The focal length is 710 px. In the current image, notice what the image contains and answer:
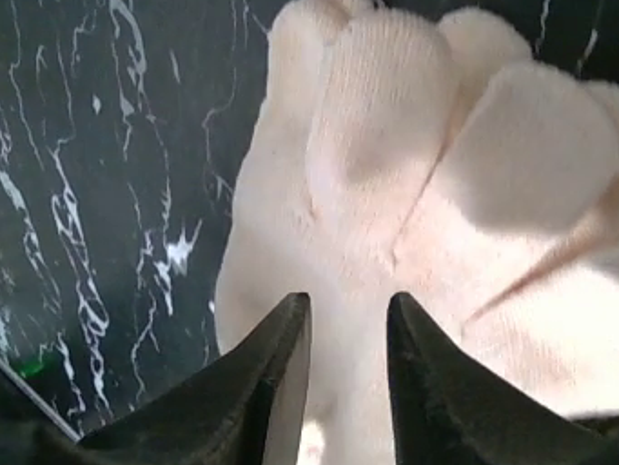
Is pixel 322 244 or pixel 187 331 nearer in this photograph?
pixel 322 244

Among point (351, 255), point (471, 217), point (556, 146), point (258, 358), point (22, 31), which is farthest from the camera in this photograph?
point (22, 31)

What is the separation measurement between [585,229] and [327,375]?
0.095 metres

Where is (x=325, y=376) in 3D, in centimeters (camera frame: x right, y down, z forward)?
(0.5, 4.2, 21.1)

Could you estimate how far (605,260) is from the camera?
14.2 cm

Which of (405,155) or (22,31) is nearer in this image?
(405,155)

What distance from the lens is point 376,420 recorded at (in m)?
0.206

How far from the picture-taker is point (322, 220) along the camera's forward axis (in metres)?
0.185

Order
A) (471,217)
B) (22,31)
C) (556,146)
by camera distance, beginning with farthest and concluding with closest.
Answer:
1. (22,31)
2. (471,217)
3. (556,146)

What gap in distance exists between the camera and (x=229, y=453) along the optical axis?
6.7 cm

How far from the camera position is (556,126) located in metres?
0.133

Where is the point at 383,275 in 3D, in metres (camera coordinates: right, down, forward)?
(0.020, 0.011, 0.185)

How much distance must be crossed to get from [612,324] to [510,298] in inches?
0.91

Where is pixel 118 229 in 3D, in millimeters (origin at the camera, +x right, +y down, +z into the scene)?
(-81, -1, 311)

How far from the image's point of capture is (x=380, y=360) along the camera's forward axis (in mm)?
197

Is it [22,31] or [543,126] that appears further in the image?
[22,31]

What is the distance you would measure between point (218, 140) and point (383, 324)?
0.086 metres

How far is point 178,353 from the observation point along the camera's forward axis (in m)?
0.319

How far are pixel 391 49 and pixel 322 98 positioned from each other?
0.021 m

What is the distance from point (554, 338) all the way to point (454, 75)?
6.2 cm

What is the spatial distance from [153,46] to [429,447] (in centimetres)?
19.9

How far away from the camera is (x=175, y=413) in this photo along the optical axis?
0.083m

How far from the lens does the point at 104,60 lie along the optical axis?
0.866 ft
